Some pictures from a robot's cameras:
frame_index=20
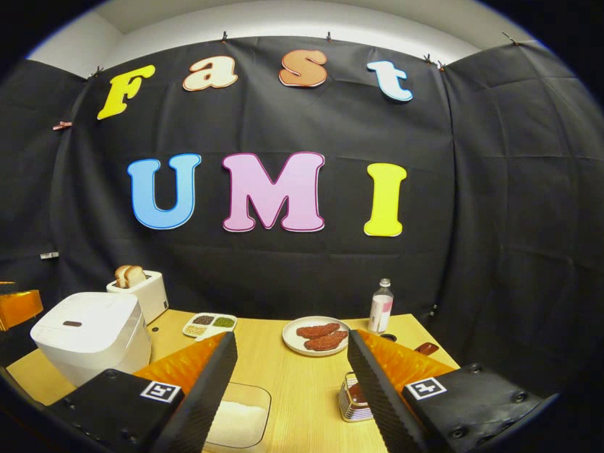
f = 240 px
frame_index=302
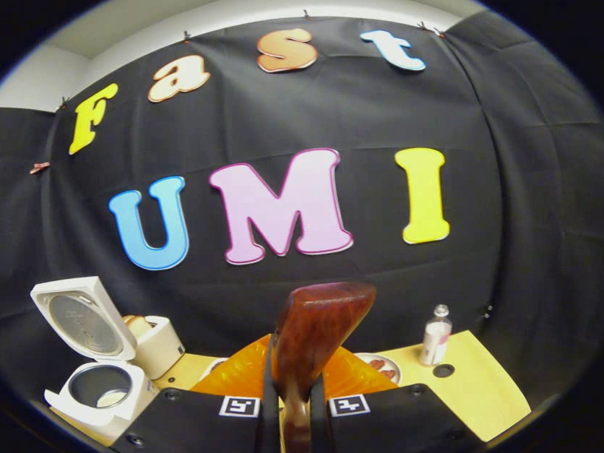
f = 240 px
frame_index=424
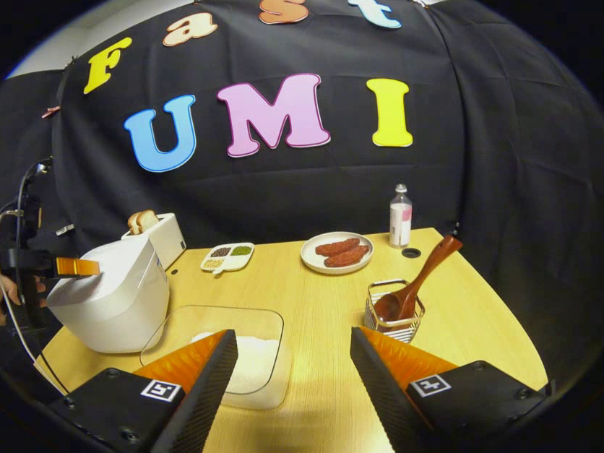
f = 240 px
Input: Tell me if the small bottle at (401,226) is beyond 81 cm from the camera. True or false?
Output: False
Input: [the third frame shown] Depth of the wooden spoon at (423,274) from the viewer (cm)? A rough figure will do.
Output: Approximately 31 cm.
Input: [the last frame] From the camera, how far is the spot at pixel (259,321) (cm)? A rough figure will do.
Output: I'd estimate 35 cm.
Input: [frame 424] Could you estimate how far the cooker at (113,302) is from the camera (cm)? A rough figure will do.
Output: It's roughly 27 cm from the lens.
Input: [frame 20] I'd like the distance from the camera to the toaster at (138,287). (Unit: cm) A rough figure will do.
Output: Depth: 56 cm.
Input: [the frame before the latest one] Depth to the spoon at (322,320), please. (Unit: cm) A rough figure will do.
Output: It's roughly 7 cm from the lens.
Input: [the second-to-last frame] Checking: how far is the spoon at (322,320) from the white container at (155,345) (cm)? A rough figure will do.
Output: approx 68 cm
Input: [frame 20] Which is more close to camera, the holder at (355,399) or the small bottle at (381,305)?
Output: The holder is in front.
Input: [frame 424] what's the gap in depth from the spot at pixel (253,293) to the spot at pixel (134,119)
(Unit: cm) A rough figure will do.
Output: The spot at pixel (134,119) is 9 cm farther back.
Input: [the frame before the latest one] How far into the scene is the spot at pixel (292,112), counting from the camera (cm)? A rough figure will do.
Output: It's about 59 cm away.
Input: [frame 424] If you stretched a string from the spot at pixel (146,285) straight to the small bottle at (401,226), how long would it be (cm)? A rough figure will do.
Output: About 66 cm apart.
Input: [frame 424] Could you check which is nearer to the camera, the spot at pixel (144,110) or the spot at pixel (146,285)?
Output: That would be the spot at pixel (146,285).
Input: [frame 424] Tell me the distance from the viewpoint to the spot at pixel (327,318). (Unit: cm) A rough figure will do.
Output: Depth: 43 cm.
